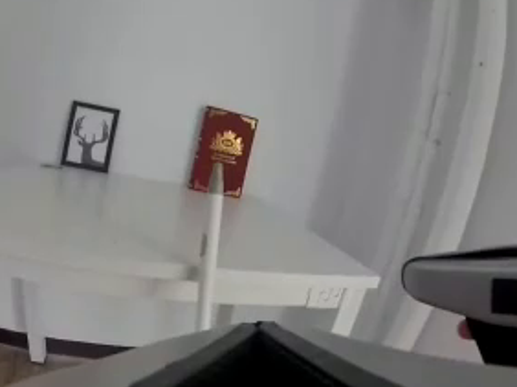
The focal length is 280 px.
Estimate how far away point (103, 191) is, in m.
0.598
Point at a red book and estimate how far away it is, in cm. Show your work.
Pixel: (228, 134)
Endpoints: (197, 147), (247, 158)
Span in pixels = √((247 − 197)² + (158 − 147)²) = 51 px
Physical span ≈ 16.6 cm
Depth = focal length × physical span / span in pixels = 280 × 16.6 / 51 = 91.1 cm
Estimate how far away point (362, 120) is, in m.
1.053
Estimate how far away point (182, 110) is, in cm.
84.9
